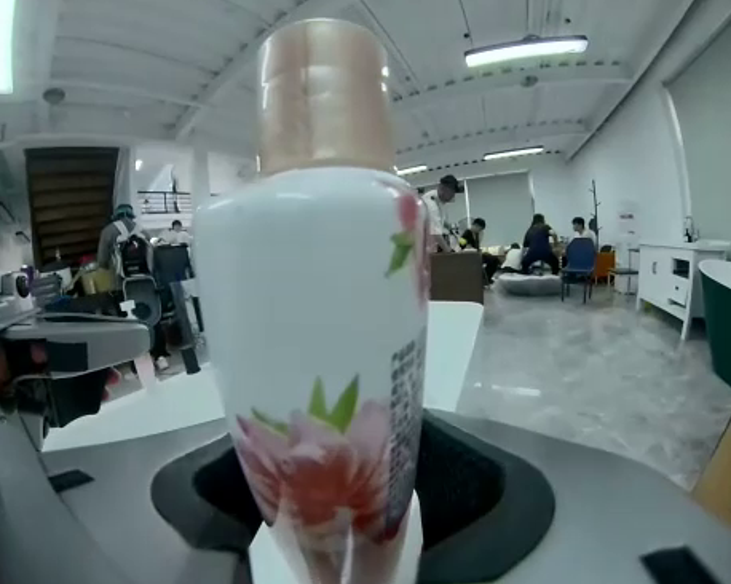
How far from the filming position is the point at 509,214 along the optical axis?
176.48 inches

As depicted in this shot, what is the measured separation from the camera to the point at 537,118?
10.285ft

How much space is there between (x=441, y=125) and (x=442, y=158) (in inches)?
40.60

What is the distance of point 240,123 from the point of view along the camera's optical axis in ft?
9.091

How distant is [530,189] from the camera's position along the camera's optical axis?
415.5 centimetres

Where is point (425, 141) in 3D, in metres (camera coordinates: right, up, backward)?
(1.198, 2.961, -4.257)

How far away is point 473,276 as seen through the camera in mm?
2156

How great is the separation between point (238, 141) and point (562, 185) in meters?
5.970

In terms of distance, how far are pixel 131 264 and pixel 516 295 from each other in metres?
4.759

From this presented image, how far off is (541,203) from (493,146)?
149.0 cm

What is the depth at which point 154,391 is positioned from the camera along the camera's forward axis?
524 millimetres

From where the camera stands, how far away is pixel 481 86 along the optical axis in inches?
90.76

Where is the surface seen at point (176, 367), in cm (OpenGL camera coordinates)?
(-189.6, -76.4, -196.6)

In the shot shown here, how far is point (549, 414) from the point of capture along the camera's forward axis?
1012 millimetres

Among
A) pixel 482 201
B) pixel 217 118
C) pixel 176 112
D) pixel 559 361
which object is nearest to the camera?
pixel 559 361

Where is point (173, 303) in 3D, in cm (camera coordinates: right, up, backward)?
(-255.2, -15.3, -266.5)

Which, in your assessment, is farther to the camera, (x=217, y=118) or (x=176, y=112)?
(x=217, y=118)

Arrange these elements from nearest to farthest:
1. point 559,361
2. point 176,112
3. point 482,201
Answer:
point 559,361 → point 176,112 → point 482,201

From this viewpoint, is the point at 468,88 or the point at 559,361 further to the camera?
the point at 468,88

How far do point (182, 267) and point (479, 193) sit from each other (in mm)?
5531

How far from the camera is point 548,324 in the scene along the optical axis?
2.116 metres

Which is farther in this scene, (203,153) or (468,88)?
(203,153)

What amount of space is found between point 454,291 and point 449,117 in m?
3.058
